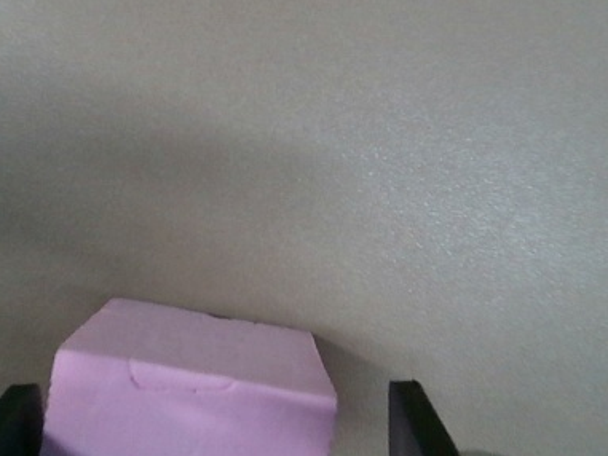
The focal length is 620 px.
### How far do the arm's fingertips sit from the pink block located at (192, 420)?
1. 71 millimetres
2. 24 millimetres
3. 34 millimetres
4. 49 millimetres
3

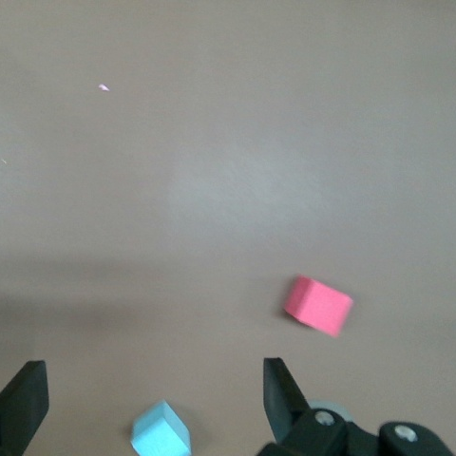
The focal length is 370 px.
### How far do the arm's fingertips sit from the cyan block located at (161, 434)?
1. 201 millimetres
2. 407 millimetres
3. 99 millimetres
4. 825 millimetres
2

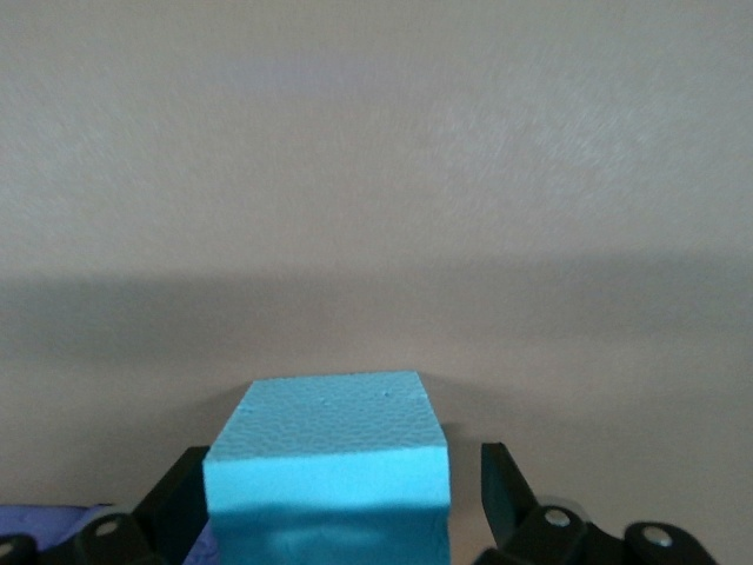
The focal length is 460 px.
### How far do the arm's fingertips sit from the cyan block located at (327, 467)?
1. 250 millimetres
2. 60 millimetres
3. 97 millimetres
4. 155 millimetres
2

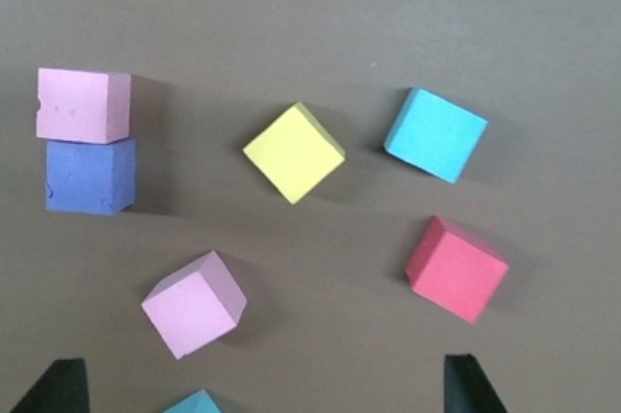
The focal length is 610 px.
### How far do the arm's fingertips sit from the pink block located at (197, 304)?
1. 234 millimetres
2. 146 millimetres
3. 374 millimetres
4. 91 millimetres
3

